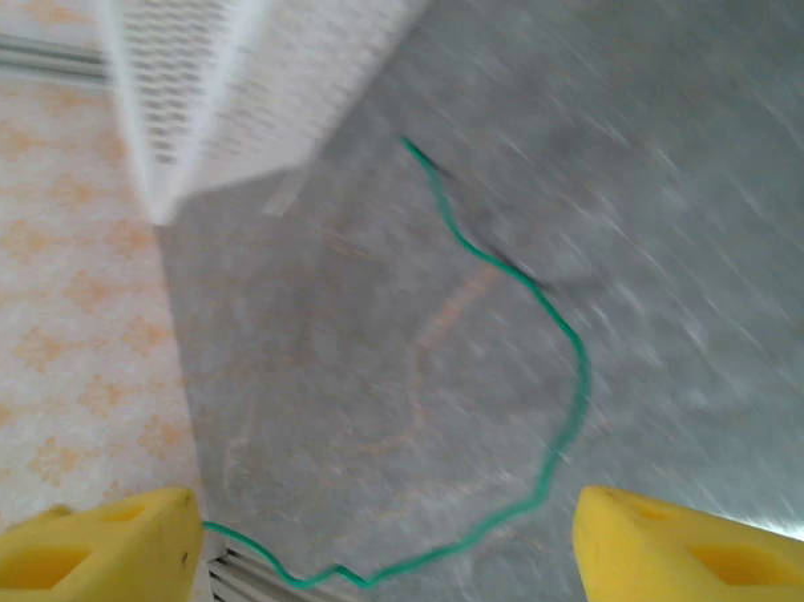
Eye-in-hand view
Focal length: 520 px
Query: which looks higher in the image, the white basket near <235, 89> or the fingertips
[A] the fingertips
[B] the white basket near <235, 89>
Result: [B] the white basket near <235, 89>
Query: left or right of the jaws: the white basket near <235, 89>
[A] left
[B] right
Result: [A] left
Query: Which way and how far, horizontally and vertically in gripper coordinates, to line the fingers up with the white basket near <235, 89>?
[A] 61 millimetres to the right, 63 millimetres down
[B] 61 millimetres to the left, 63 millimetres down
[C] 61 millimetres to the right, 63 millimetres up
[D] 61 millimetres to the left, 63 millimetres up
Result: [D] 61 millimetres to the left, 63 millimetres up
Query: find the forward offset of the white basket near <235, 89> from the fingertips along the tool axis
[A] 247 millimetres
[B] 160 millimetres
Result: [B] 160 millimetres
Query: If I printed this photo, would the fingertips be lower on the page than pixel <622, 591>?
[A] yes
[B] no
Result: [B] no
